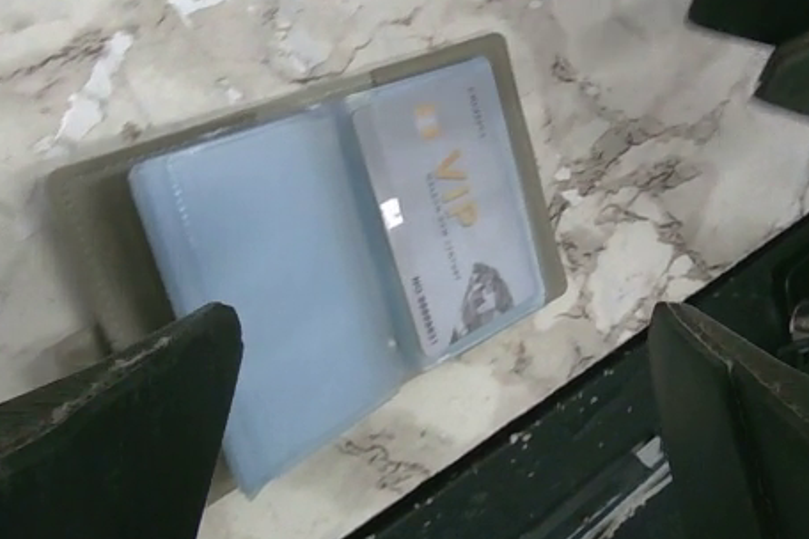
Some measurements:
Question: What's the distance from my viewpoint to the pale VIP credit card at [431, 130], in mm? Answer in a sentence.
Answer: Along the camera's viewing axis, the pale VIP credit card at [431, 130] is 254 millimetres out.

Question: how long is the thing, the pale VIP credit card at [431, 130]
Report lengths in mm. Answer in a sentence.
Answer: Along its longest axis, the pale VIP credit card at [431, 130] measures 93 millimetres.

